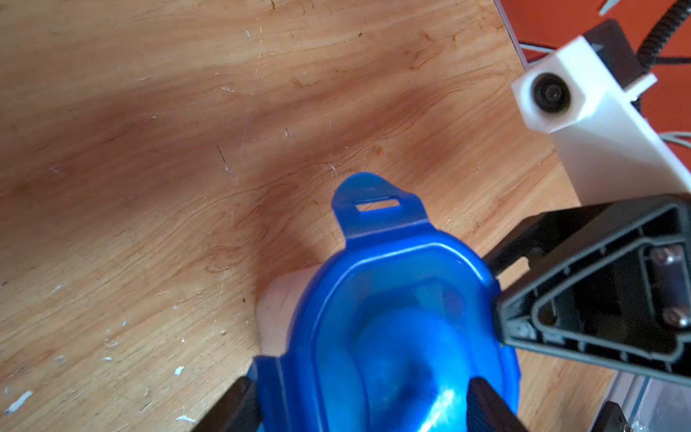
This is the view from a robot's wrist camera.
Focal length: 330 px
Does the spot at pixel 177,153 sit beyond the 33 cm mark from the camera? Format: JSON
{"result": false}
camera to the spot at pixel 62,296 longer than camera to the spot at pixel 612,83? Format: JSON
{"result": true}
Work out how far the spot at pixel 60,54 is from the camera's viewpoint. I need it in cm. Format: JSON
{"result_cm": 19.6}
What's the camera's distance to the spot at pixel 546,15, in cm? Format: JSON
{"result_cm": 43.3}
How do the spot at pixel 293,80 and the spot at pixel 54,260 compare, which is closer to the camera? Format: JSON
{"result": "spot at pixel 54,260"}
